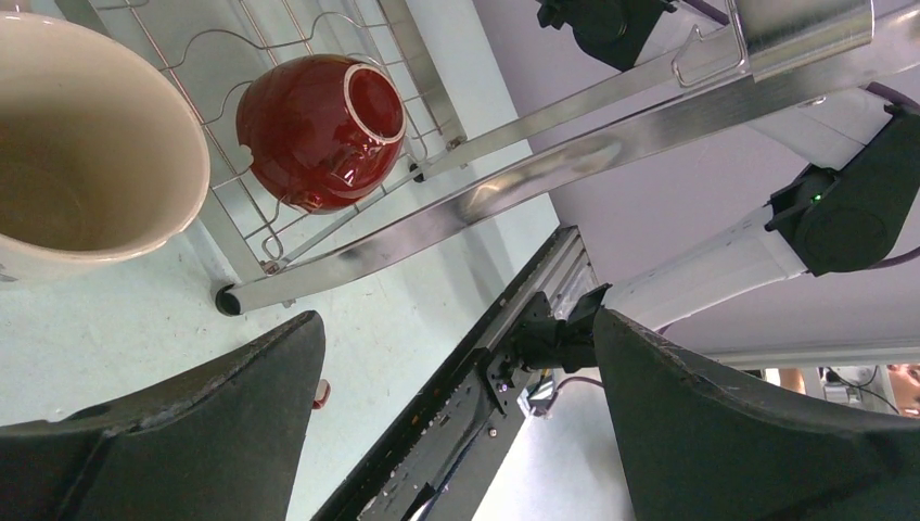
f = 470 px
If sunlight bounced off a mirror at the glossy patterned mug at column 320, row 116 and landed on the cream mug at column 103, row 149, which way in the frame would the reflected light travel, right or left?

left

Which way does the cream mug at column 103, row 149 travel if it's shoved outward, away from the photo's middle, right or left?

left

